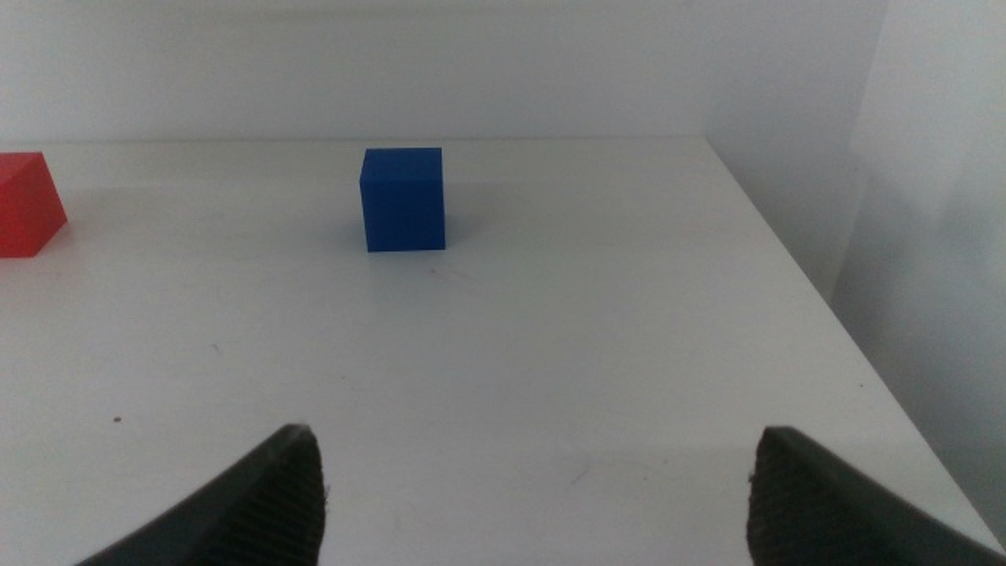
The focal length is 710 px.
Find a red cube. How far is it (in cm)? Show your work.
Pixel: (29, 205)
Endpoints: (33, 153), (33, 255)
Apparent size = 255 - 153 = 102 px
Actual size ≈ 6.7 cm
Distance = focal length * actual size / apparent size = 710 * 6.7 / 102 = 46.6 cm
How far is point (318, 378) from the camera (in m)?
0.36
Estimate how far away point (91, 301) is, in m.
0.42
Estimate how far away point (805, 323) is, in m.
0.41
